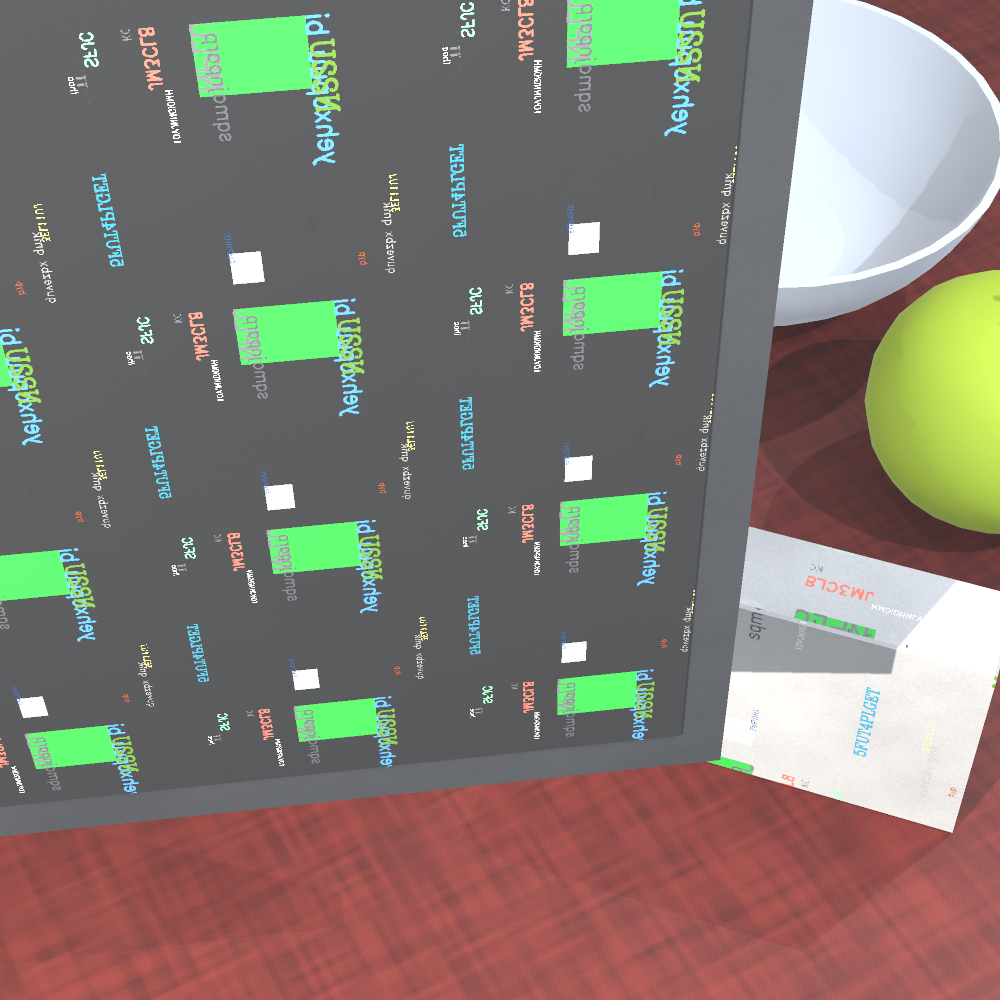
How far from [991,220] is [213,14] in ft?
1.575

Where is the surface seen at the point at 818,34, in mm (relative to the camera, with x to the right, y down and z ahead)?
(114, -167, 699)

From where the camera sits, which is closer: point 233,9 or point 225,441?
point 233,9

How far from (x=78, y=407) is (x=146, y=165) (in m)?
0.049

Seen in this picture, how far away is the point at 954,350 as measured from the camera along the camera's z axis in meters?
0.547

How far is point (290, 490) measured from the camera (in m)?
0.329

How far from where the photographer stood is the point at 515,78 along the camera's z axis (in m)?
0.273

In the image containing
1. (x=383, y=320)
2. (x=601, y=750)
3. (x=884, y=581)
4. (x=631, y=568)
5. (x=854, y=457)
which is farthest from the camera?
(x=854, y=457)

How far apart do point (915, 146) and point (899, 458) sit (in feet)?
0.537

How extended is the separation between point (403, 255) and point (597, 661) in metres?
0.110

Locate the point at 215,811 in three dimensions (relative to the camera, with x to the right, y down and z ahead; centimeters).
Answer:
(-5.8, 6.3, 39.7)

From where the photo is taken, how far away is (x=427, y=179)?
28.4cm

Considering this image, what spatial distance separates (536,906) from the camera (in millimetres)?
506

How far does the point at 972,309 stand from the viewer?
0.553m

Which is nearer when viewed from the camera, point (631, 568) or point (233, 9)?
point (233, 9)

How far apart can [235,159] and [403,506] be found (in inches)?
3.12

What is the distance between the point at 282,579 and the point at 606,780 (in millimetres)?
208

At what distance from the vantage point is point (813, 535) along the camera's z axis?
1.938 feet

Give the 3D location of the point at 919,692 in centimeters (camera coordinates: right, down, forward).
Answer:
(10.4, 4.8, 48.2)

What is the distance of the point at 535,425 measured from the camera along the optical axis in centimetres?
32.5

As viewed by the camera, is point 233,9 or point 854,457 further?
point 854,457

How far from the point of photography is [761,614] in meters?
0.482

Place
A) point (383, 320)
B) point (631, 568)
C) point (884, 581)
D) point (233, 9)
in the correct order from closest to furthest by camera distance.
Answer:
point (233, 9) → point (383, 320) → point (631, 568) → point (884, 581)
